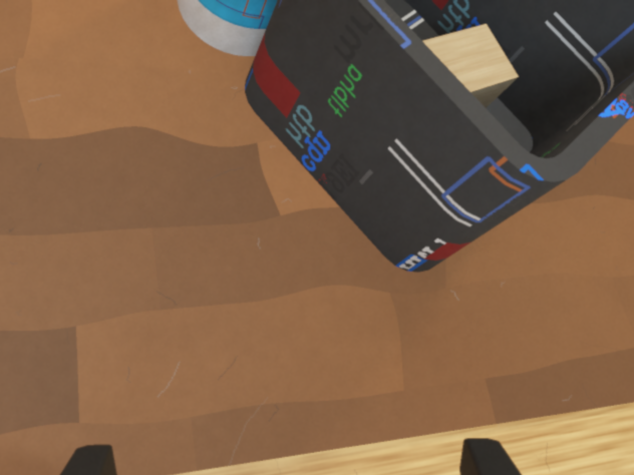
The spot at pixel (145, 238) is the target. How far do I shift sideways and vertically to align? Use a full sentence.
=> Depth aside, aligning with the spot at pixel (145, 238) needs a move of 4.1 centimetres to the left and 0.1 centimetres up.
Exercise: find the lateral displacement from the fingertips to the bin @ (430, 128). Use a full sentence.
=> The left/right gap between the gripper fingers and the bin @ (430, 128) measures 3.7 centimetres to the right.
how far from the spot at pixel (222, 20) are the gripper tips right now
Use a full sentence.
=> The straight-line distance between the gripper tips and the spot at pixel (222, 20) is 14.7 centimetres.
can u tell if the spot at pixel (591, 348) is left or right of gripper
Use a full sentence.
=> Aligning the TCP with the spot at pixel (591, 348) requires a shift to the right.
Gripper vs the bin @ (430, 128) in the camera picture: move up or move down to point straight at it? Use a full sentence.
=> In the camera picture, the vertical way to aim at the bin @ (430, 128) is up.
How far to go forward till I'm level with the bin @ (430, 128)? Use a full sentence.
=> The bin @ (430, 128) lies ahead of the gripper tips, along the gripper axis, by 7.2 centimetres.
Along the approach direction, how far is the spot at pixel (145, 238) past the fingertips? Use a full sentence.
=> The forward distance from the fingertips along the gripper's axis to the spot at pixel (145, 238) is 8.7 centimetres.
